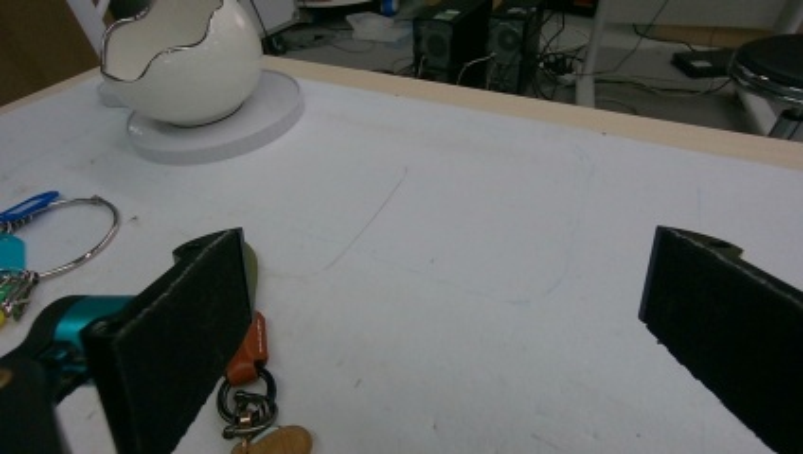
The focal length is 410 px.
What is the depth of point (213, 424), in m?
0.192
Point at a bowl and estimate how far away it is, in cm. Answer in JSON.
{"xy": [182, 52], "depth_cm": 31.1}
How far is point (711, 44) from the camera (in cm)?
182.6
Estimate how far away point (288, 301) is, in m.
0.241
